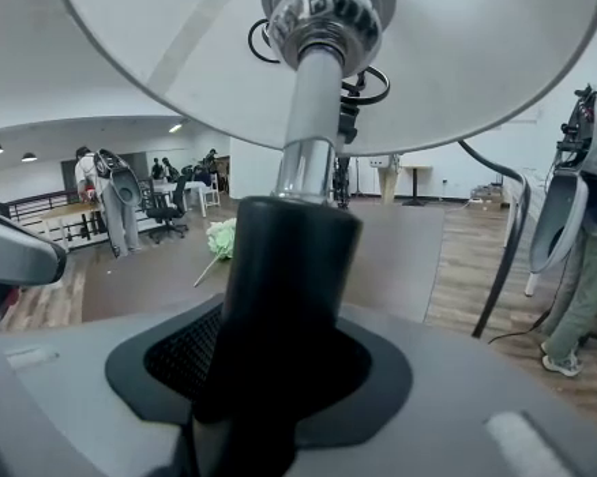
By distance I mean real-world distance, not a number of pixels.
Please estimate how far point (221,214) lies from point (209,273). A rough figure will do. Approx. 352 cm.
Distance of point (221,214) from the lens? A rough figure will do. Approx. 372 cm.
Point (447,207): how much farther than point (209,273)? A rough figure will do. Approx. 256 cm.
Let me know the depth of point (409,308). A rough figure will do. Approx. 33 cm.
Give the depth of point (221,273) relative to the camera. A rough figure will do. Approx. 47 cm.
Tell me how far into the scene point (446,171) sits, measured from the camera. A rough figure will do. Approx. 291 cm.
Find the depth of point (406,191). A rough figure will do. Approx. 344 cm.
